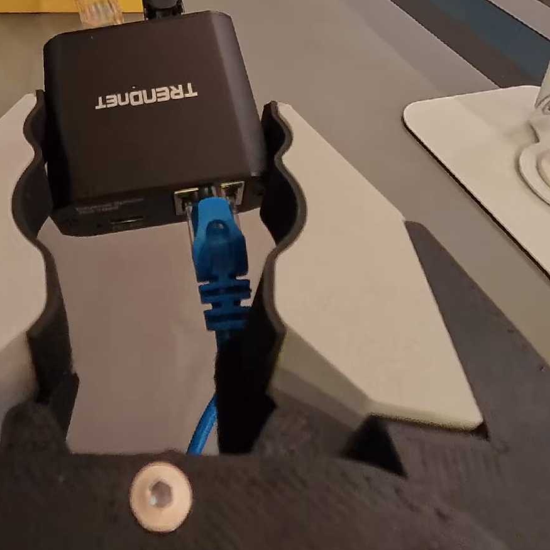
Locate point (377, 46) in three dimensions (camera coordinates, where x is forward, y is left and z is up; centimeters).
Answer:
(49.5, -10.0, 22.8)

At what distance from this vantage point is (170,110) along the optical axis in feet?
0.371

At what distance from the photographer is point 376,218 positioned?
0.097 m

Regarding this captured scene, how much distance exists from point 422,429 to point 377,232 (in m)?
0.034

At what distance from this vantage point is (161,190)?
0.355ft

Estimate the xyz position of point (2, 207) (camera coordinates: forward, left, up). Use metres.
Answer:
(0.082, 0.049, 0.012)

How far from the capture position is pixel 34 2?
40.4cm

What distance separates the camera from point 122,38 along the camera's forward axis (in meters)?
0.117

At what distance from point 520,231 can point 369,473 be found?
0.355 m

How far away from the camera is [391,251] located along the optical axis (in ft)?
0.301

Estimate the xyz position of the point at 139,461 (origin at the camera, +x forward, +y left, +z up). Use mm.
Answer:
(57, 15, -18)

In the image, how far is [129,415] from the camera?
25.4 cm

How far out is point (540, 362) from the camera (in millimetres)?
81

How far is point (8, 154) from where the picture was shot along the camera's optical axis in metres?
0.093
